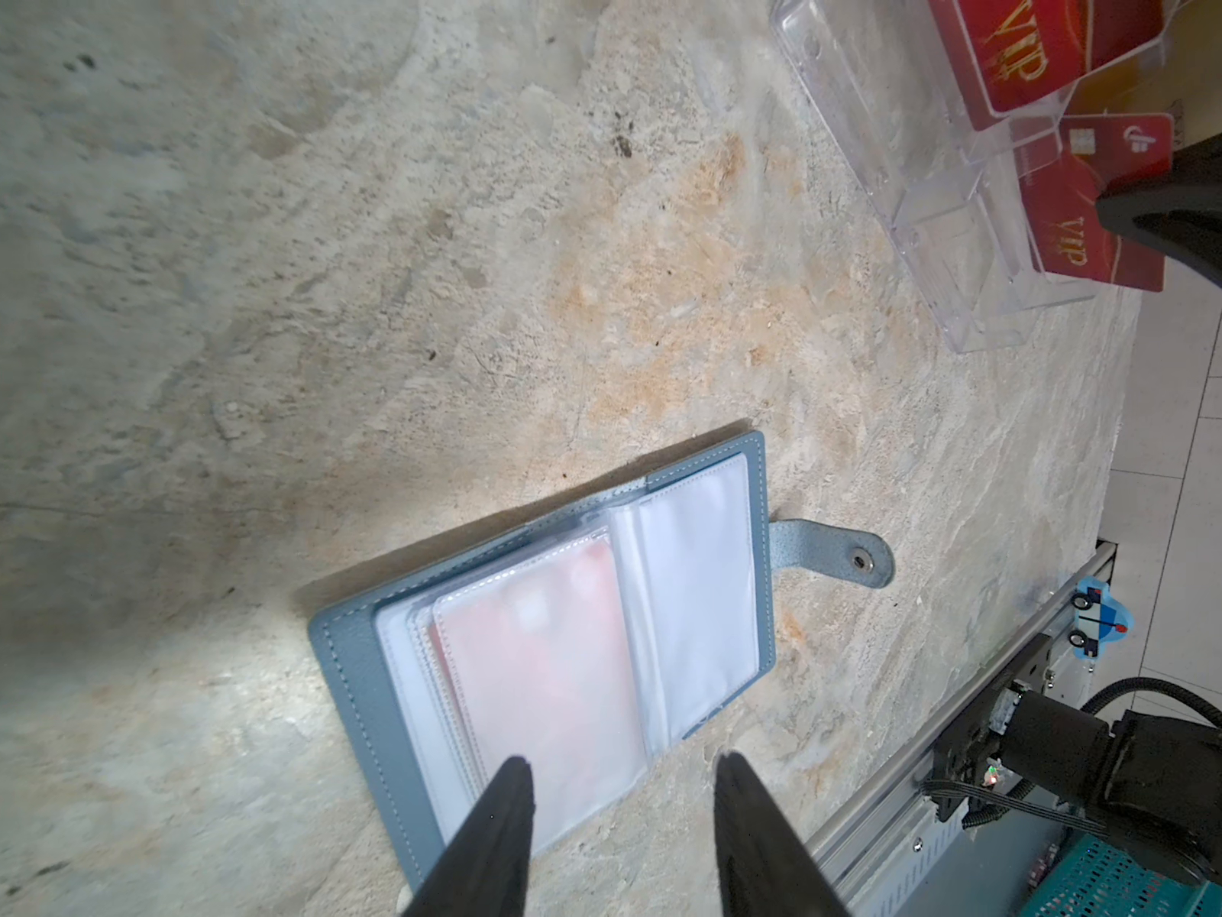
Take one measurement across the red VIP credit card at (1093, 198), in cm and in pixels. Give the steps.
Physical span ~ 7.2 cm
Opposite edges: (1088, 278), (1100, 115)
Span in pixels = sqrt((1100 - 1088)**2 + (278 - 115)**2) = 163 px
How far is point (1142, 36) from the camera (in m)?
0.167
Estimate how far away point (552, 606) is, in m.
0.148
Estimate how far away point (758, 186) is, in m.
0.183
